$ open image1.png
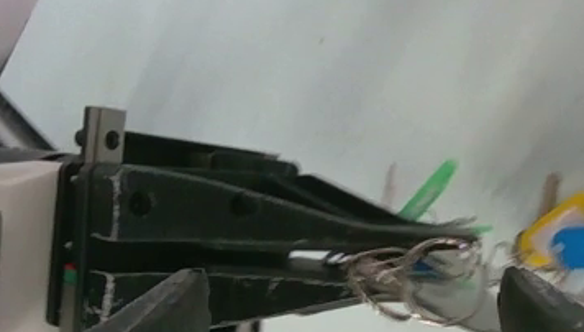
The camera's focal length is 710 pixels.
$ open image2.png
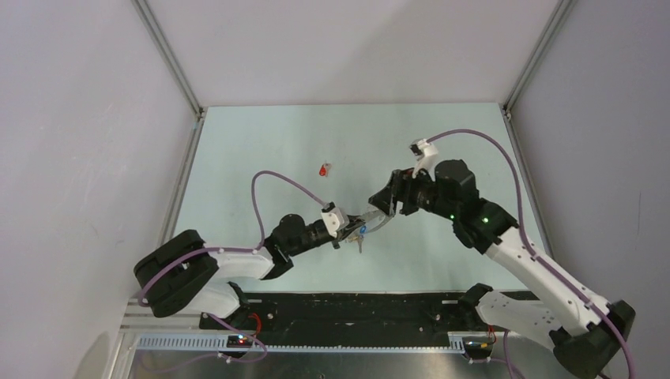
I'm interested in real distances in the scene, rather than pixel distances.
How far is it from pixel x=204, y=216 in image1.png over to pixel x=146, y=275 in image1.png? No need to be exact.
1 inch
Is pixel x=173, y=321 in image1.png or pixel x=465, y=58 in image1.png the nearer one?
pixel x=173, y=321 in image1.png
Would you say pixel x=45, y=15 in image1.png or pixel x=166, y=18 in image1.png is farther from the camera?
pixel x=45, y=15 in image1.png
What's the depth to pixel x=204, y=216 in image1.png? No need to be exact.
9 inches
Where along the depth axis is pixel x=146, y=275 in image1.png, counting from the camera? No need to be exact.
8 inches
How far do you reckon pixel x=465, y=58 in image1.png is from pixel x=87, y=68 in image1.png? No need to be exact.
14 inches
